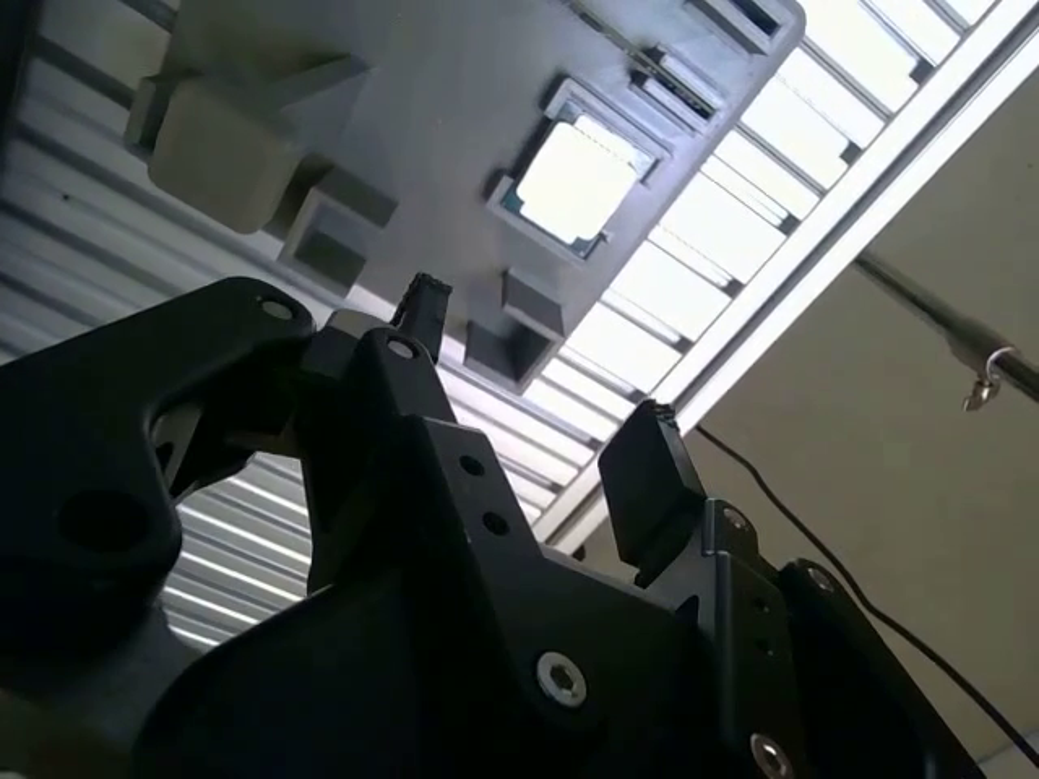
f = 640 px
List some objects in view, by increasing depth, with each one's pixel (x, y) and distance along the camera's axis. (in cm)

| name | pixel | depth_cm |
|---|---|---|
| beige plastic block | [218, 151] | 15.3 |
| metal stand rod | [984, 351] | 45.3 |

